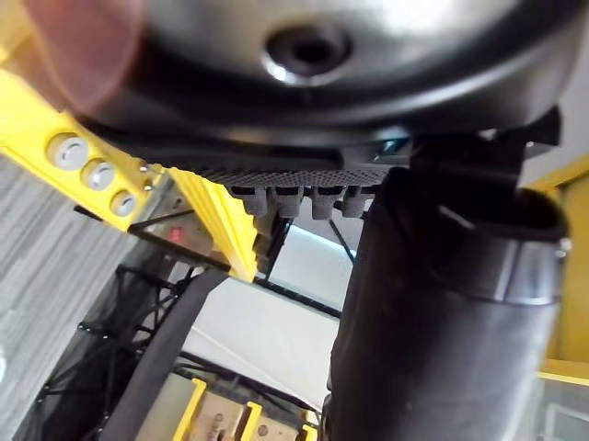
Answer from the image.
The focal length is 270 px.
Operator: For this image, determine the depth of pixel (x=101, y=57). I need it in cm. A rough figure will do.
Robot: 4 centimeters
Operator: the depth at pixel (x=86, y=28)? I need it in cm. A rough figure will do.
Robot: 4 centimeters
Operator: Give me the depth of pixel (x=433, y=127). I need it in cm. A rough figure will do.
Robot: 5 centimeters
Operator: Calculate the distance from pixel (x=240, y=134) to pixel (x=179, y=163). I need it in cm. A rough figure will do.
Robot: 2 centimeters
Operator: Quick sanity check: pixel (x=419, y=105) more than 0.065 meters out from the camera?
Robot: nope
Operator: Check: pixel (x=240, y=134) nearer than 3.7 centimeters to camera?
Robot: nope
